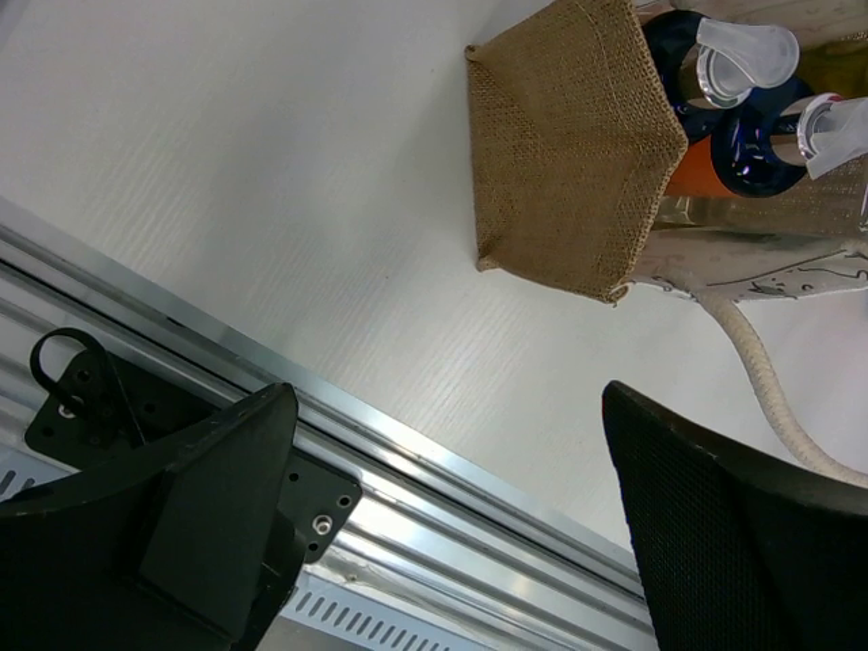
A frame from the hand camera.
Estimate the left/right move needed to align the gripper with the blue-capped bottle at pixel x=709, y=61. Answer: Right 9.6 centimeters.
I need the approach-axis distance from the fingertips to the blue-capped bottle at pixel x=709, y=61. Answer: Around 11.7 centimeters.
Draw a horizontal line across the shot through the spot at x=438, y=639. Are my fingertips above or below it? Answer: Above.
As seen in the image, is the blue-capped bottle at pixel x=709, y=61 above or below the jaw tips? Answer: Above.
